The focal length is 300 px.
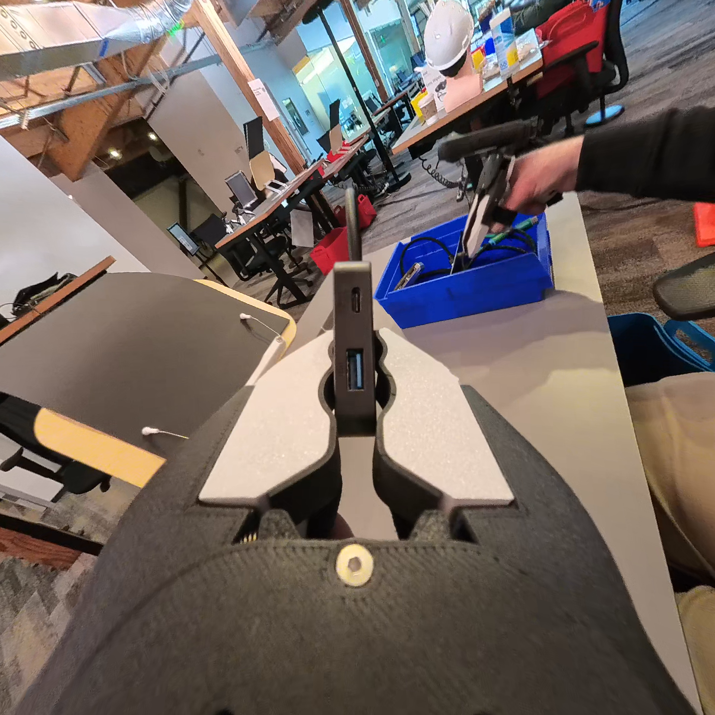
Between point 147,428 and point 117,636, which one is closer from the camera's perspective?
point 117,636

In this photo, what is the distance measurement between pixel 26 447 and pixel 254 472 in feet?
7.69

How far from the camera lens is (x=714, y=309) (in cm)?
28.9

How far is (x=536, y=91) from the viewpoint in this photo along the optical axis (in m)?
1.72

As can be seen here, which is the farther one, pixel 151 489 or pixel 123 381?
pixel 123 381

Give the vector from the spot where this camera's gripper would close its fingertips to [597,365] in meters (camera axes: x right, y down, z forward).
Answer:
(0.302, 0.020, 0.234)

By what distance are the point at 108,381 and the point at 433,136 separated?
6.417ft

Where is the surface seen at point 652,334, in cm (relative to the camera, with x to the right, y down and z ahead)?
(80.6, -6.4, 82.1)

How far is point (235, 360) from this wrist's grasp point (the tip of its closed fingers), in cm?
39.5

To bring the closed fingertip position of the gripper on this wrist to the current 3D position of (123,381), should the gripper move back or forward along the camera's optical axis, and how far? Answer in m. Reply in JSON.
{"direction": "forward", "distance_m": 0.293}

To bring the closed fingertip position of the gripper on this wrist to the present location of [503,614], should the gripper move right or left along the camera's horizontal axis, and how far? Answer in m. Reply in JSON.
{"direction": "right", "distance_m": 0.021}

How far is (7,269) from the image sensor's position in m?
3.25

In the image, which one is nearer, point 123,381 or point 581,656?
point 581,656

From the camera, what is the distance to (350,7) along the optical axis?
489.5cm

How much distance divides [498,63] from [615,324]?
144.7 cm

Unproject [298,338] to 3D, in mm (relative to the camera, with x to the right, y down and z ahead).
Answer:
(-175, -56, 891)

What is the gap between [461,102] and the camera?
1526mm

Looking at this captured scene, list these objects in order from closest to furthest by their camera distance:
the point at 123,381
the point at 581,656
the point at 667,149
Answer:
the point at 581,656
the point at 667,149
the point at 123,381

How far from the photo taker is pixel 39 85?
11.827 feet

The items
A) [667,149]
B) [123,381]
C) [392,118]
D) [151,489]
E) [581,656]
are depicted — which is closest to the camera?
[581,656]

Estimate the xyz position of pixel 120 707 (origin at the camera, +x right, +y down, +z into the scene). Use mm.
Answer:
(-29, 42, 36)

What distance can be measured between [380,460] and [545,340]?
0.46 meters

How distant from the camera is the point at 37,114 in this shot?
3440 millimetres

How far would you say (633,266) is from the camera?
1.27 m

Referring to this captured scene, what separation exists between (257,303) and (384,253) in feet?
1.80

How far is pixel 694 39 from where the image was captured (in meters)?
2.43

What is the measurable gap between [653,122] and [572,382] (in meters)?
0.31
